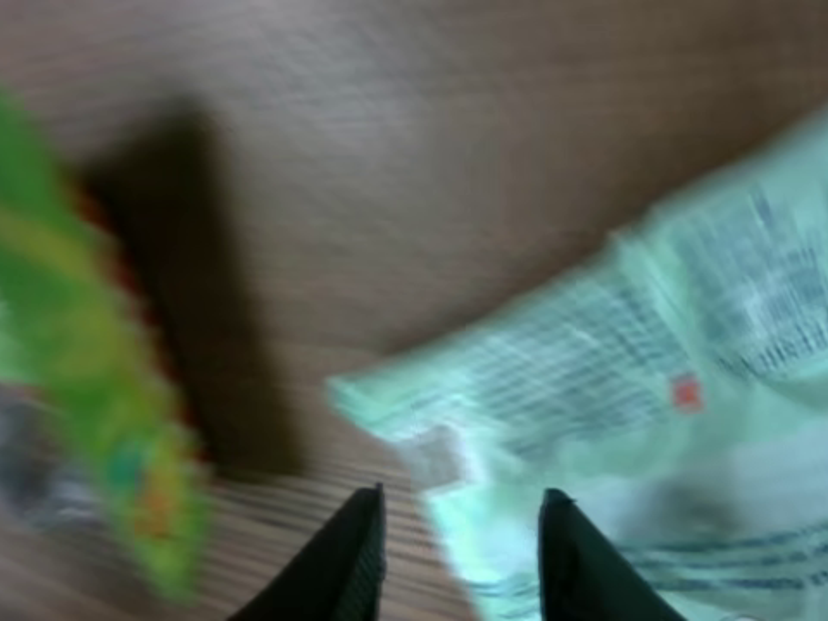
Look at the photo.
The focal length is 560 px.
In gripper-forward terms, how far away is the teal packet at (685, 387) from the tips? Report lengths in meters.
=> Estimated 0.025 m.
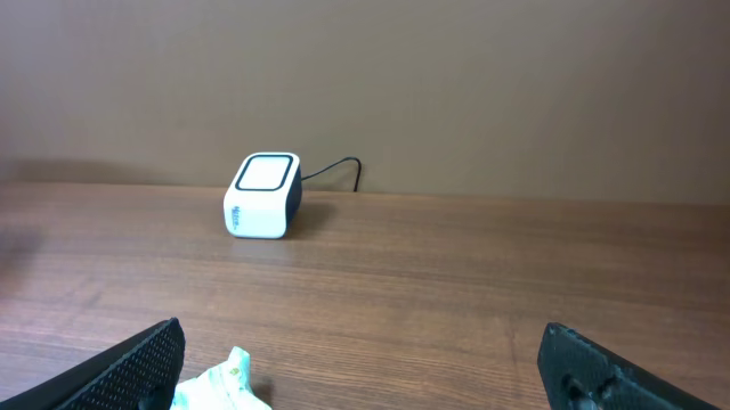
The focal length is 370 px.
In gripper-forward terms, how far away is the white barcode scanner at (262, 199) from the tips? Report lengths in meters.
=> Estimated 0.377 m.
